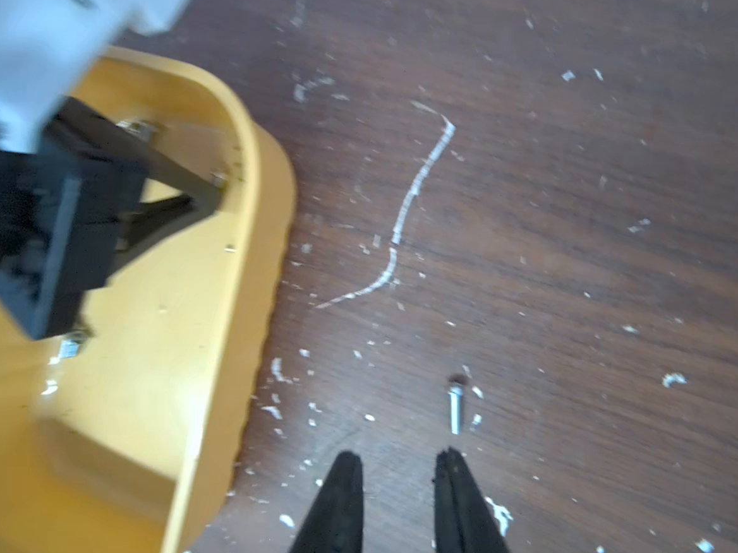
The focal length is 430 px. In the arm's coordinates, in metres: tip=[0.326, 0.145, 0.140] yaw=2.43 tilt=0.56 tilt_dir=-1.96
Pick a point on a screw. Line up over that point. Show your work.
Screw: pixel (456, 388)
Spot straight below the gripper: (443, 361)
Offset right in the picture: about 0.008 m
Offset up in the picture: about -0.012 m
Picture right, in the arm's axes = (cos(yaw), sin(yaw)) = (cos(2.43), sin(2.43)) = (-0.757, 0.653)
Picture up, in the arm's axes = (-sin(yaw), cos(yaw)) = (-0.653, -0.757)
Move = offset right * picture right + offset up * picture up = 0.008 * (-0.757, 0.653) + (-0.012) * (-0.653, -0.757) = (0.002, 0.014) m
Target = tip + move = (0.326, 0.145) + (0.002, 0.014) = (0.328, 0.159) m
Length of the move = sqrt(0.002^2 + 0.014^2) = 0.014 m
Lined up before moving (within 0.02 m)? 0.014 < 0.02, so yes
